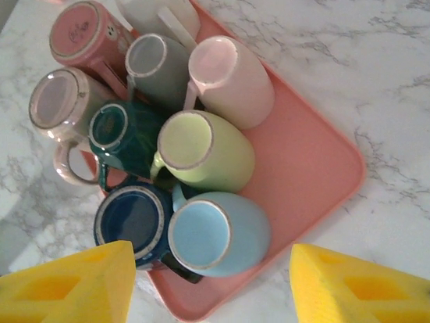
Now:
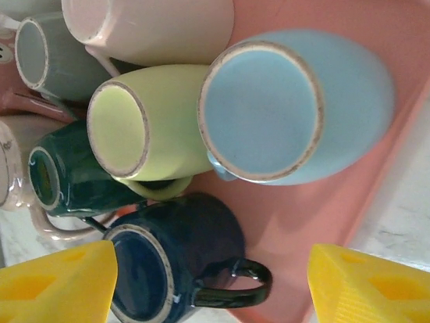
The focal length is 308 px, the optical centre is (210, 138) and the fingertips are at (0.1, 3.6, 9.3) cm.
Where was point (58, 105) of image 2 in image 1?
[130, 88]
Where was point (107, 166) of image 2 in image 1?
[162, 152]
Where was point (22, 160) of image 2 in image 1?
[84, 110]
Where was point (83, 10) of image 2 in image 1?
[208, 66]
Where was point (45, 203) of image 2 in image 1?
[98, 142]
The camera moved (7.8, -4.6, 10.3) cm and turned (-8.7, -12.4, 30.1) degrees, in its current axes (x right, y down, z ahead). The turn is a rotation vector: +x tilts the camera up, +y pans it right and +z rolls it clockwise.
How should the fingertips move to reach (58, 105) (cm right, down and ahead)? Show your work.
Same point in image 1: (130, 88)
Lens distortion: small
With the camera's turn undone = (130, 88) rotated by (8.7, 12.4, -30.1) degrees = (169, 73)
Disparity in x = 169 - 58 = 111 px
Pixels from centre = 169 - 210 = -41 px
Depth = (focal length · move right - pixels from centre · move ahead) / disparity = (308 · 7.8 - (-41) · 10.3) / 111 = (2402.4 - (-422.3)) / 111 = 2824.7 / 111 = 25.4 cm
Right of the camera = (x - centre x) · depth / focal length = (58 - 210) · 25.4 / 308 = -12.5 cm
Down from the camera = (y - centre y) · depth / focal length = (105 - 138) · 25.4 / 308 = -2.7 cm
From the fingertips = (right, down, depth) - fingertips = (-12.5, -2.7, 25.4) - (0.1, 3.6, 9.3) = (-12.6, -6.3, 16.1) cm
Would the fingertips close on that exact spot? no
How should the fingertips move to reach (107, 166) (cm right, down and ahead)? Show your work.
Same point in image 1: (162, 152)
Lens distortion: small
With the camera's turn undone = (162, 152) rotated by (8.7, 12.4, -30.1) degrees = (227, 112)
Disparity in x = 227 - 107 = 120 px
Pixels from centre = 227 - 210 = 17 px
Depth = (focal length · move right - pixels from centre · move ahead) / disparity = (308 · 7.8 - 17 · 10.3) / 120 = (2402.4 - 175.1) / 120 = 2227.3 / 120 = 18.6 cm
Right of the camera = (x - centre x) · depth / focal length = (107 - 210) · 18.6 / 308 = -6.2 cm
Down from the camera = (y - centre y) · depth / focal length = (166 - 138) · 18.6 / 308 = 1.7 cm
From the fingertips = (right, down, depth) - fingertips = (-6.2, 1.7, 18.6) - (0.1, 3.6, 9.3) = (-6.3, -1.9, 9.3) cm
Would the fingertips close on that exact spot? no
